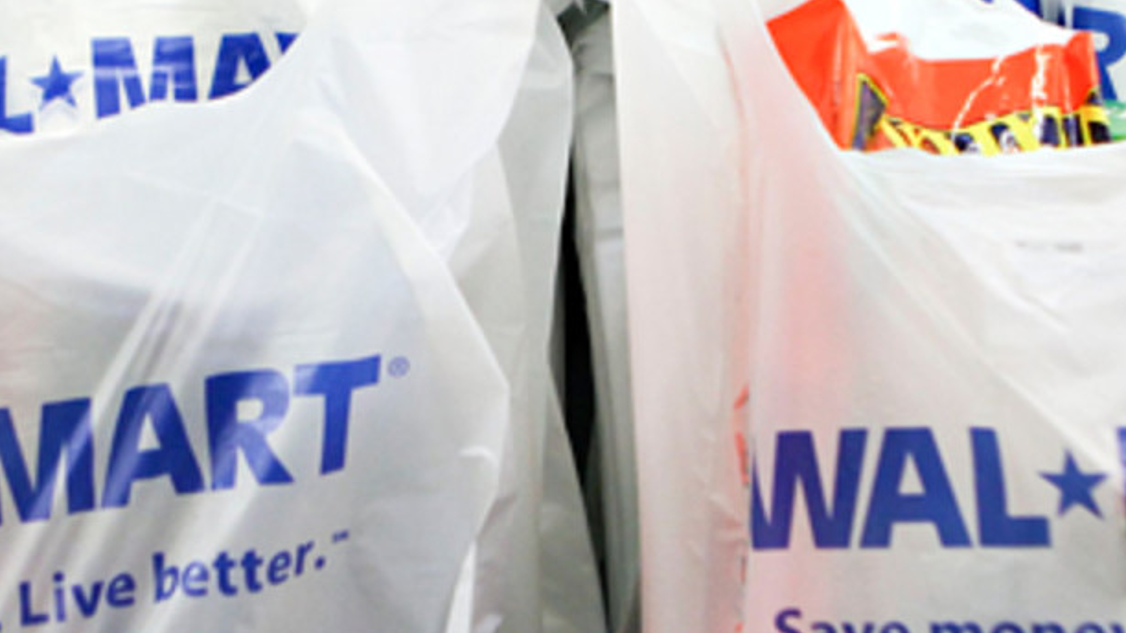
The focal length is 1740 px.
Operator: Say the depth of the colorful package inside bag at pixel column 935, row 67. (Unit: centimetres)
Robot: Roughly 53.7 cm from the viewpoint.
